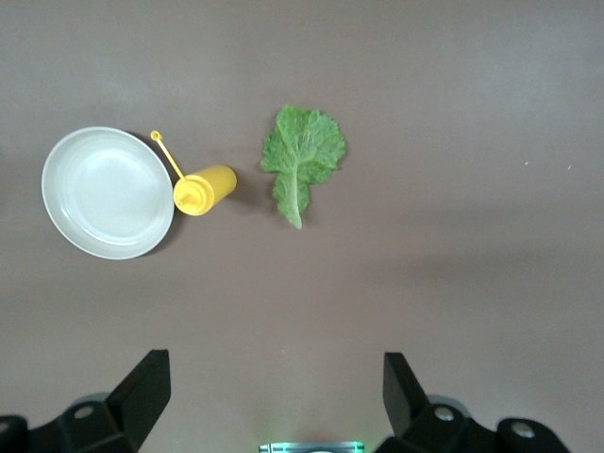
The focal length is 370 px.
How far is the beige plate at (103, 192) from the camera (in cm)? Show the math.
Actual span ≈ 20.1 cm
Edges: (108, 127), (108, 259)
Apparent span = 259 - 127 = 132 px
Distance = focal length × actual span / apparent span = 370 × 20.1 / 132 = 56.3 cm
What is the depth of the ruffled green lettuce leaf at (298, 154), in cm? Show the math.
Actual span ≈ 13.9 cm
Edges: (273, 196), (324, 114)
Apparent span = √((324 - 273)² + (196 - 114)²) = 97 px
Distance = focal length × actual span / apparent span = 370 × 13.9 / 97 = 53.0 cm
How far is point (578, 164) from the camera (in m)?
0.539
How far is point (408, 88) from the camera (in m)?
0.518
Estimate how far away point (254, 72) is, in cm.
51.8
